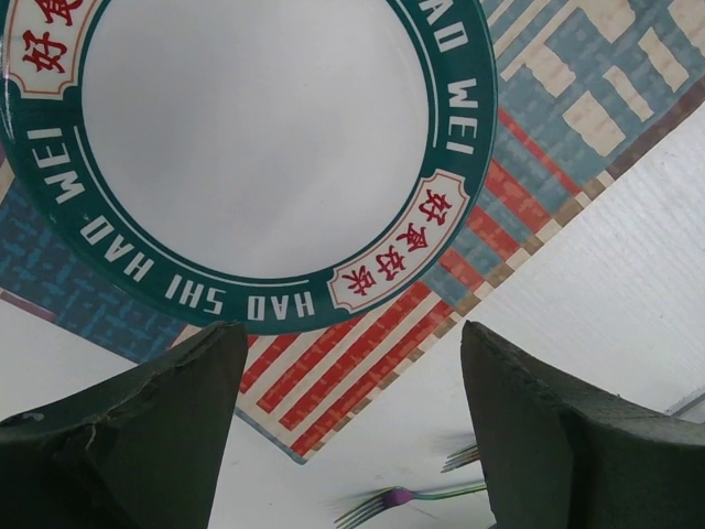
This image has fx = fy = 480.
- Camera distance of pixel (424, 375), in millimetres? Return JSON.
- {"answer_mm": 304}
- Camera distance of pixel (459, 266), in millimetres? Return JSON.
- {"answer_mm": 257}
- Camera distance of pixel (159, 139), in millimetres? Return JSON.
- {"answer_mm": 209}
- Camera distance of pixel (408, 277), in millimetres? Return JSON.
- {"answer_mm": 236}
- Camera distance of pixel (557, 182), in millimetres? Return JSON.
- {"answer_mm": 237}
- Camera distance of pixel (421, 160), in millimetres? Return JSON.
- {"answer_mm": 220}
